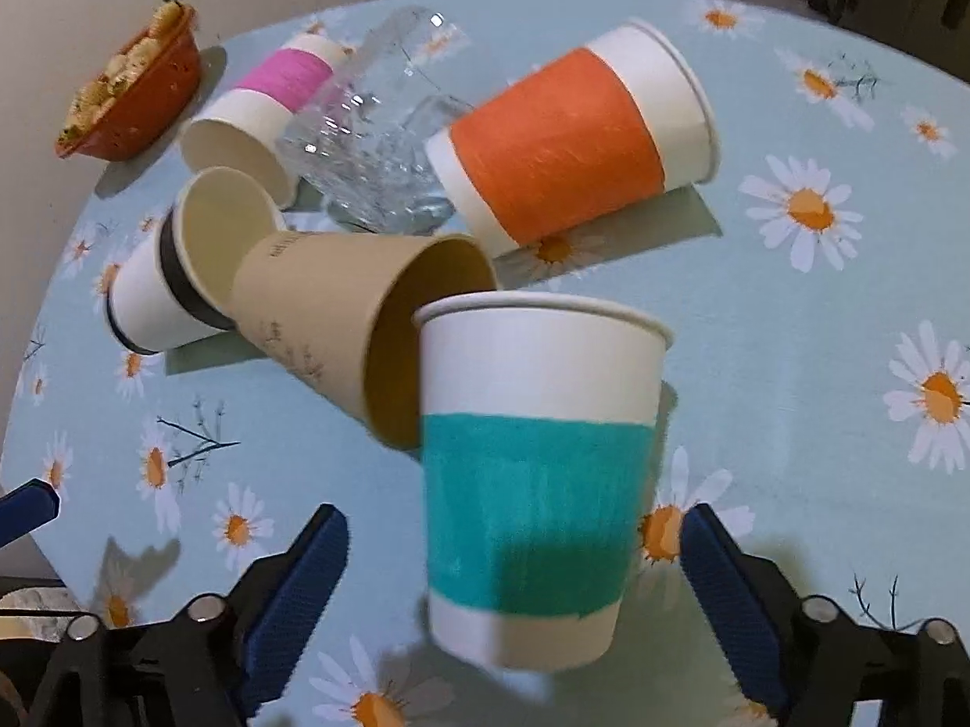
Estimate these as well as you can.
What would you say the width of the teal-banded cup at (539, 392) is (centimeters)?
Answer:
about 5.5 centimeters
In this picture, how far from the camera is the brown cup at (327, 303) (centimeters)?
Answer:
about 13.1 centimeters
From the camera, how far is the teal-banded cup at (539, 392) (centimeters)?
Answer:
about 10.5 centimeters
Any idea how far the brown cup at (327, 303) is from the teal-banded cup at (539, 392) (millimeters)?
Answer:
about 69 millimeters
